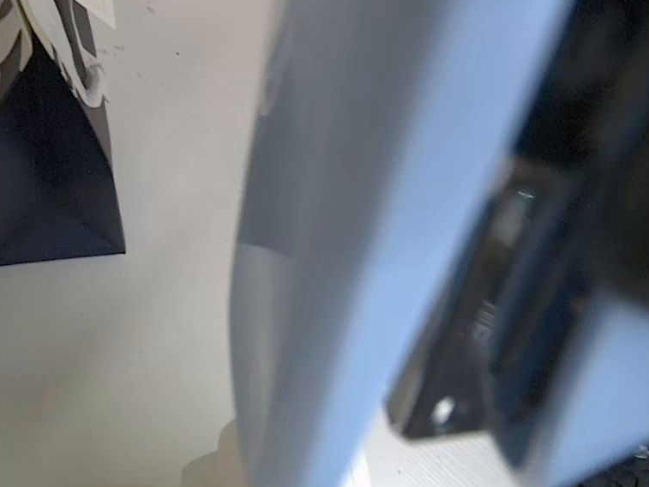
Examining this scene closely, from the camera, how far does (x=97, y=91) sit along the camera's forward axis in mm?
285

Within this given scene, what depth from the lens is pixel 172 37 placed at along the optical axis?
0.514 meters

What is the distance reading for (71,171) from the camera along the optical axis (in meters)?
0.328

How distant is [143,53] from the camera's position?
49.3cm

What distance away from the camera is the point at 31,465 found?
12.45 inches

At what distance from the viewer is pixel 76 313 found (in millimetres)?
367

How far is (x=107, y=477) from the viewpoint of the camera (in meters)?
0.330
